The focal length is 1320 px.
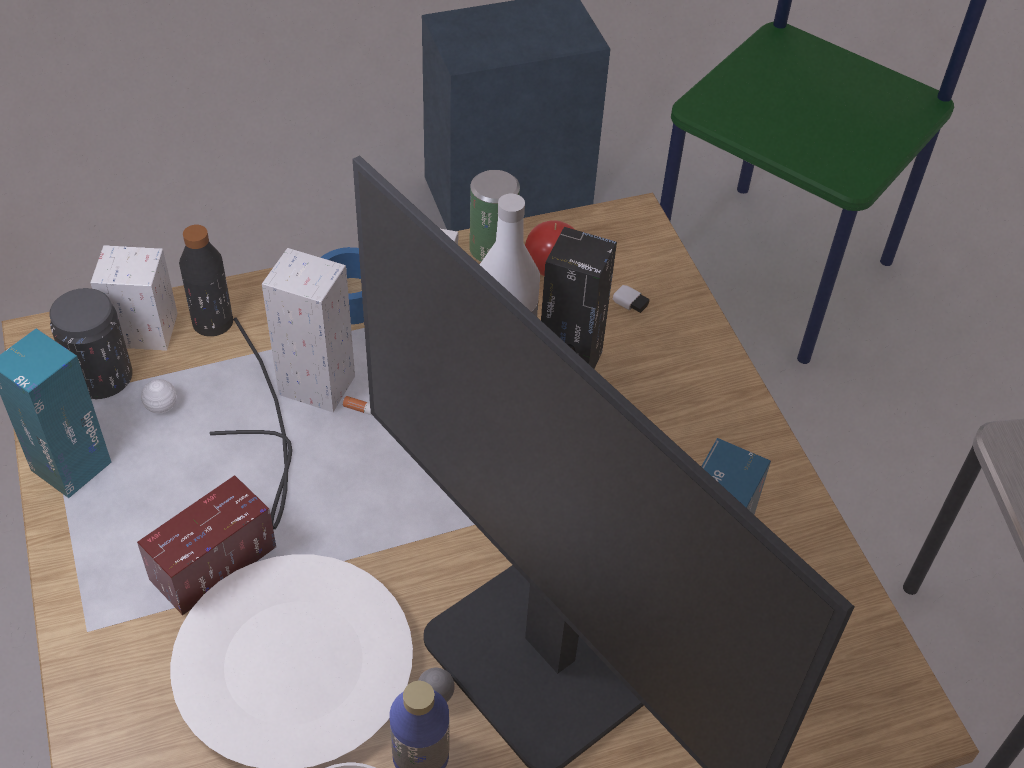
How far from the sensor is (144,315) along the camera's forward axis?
65.42 inches

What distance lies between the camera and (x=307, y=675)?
4.646ft

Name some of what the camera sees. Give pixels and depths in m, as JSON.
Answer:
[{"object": "battery", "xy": [357, 405], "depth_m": 1.648}]

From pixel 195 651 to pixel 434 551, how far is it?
0.948 ft

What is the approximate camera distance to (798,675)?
997mm

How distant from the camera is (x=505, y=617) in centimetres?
146.5

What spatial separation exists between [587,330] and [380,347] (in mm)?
350

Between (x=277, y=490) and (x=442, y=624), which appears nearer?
(x=442, y=624)

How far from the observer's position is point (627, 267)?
1.842m

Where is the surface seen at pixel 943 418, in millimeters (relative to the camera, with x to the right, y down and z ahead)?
(883, 71, 2702)

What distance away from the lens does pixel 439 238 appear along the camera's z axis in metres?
1.130

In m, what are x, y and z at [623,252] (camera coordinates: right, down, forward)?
(0.157, -0.185, 1.862)

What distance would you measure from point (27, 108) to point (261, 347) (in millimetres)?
1849

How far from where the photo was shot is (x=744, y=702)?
1088 mm

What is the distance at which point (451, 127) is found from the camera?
274.7 cm

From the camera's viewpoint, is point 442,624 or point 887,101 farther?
point 887,101

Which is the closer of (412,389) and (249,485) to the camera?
(412,389)

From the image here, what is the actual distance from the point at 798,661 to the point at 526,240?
0.931 m
